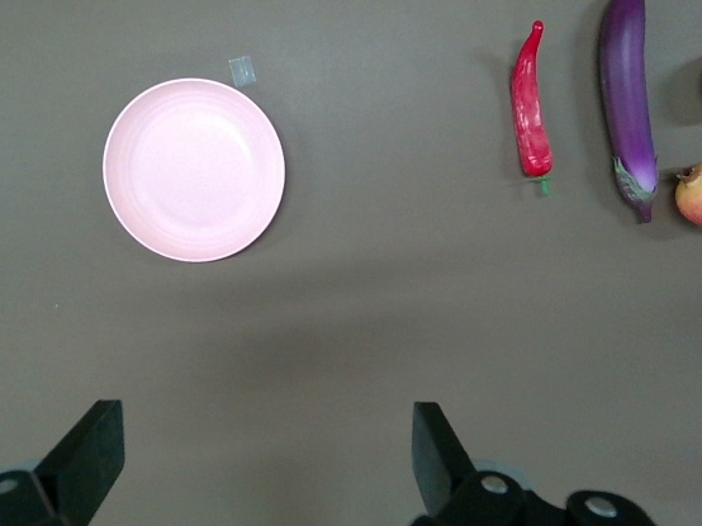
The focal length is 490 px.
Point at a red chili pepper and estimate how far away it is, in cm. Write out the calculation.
Pixel: (531, 136)
Edges: (526, 40), (535, 178)
Span in pixels = √((535 − 526)² + (178 − 40)²) = 138 px
Actual span ≈ 14.5 cm
Distance = focal length × actual span / span in pixels = 490 × 14.5 / 138 = 51.5 cm
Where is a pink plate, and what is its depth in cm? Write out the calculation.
Pixel: (193, 164)
Edges: (193, 79), (193, 261)
Span in pixels = 261 − 79 = 182 px
Actual span ≈ 19.6 cm
Distance = focal length × actual span / span in pixels = 490 × 19.6 / 182 = 52.8 cm
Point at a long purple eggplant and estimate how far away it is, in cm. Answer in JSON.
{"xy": [624, 19], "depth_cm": 49.8}
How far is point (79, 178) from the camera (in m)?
0.556
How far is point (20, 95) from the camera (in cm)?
54.5
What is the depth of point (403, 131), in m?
0.545
